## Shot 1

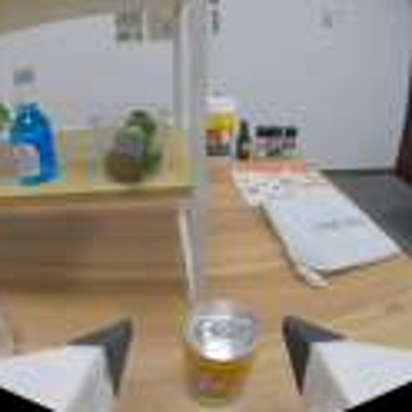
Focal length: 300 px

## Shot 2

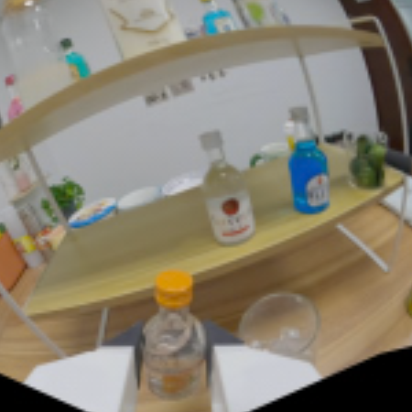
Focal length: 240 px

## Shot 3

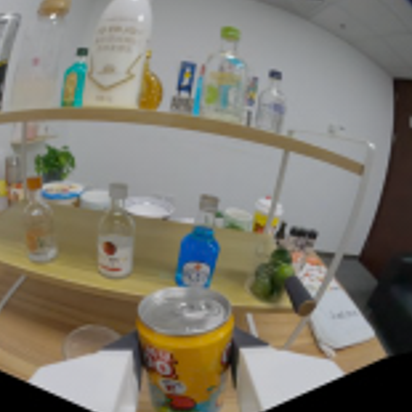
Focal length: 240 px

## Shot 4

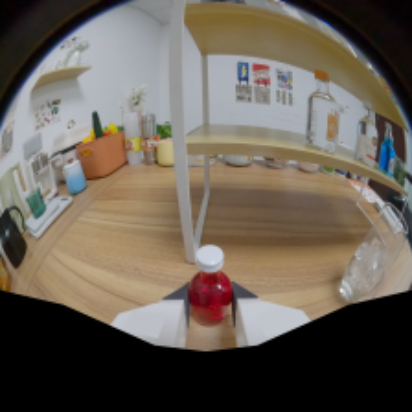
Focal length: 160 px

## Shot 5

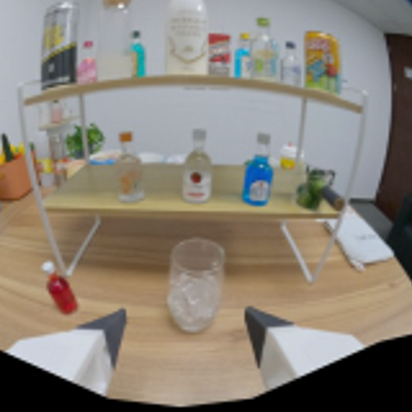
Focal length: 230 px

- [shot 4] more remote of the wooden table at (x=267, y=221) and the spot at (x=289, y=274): wooden table at (x=267, y=221)
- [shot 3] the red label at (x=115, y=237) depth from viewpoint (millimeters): 206
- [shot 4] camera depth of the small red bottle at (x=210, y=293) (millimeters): 108
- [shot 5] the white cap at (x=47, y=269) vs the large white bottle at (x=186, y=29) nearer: large white bottle
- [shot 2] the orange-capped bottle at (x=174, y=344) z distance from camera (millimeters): 95
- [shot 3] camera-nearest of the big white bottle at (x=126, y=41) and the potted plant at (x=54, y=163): big white bottle
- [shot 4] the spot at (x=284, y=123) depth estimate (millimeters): 1577
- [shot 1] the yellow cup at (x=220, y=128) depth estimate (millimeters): 644
